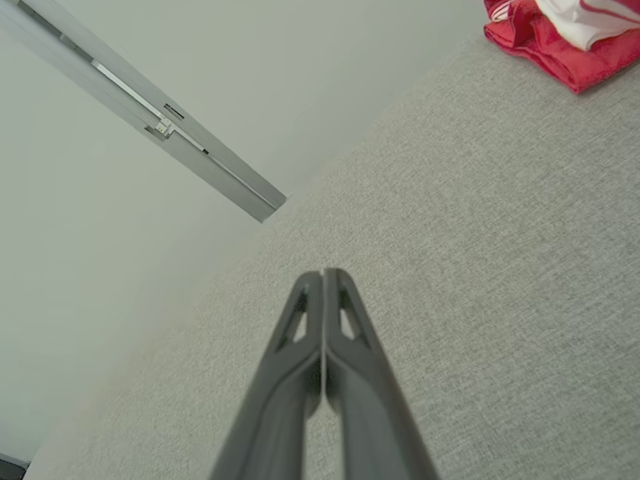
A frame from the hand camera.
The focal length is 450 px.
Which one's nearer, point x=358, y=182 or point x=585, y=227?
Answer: The nearer one is point x=585, y=227.
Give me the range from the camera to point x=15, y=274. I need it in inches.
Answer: Its depth is about 33.3 inches.
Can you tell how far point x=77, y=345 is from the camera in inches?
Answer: It's 37.7 inches away.
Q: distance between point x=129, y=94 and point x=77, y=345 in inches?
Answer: Just about 22.9 inches.
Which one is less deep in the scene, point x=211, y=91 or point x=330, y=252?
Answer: The closer one is point x=330, y=252.
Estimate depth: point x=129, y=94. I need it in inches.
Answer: 27.6 inches.
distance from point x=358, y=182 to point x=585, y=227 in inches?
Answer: It's about 7.7 inches.
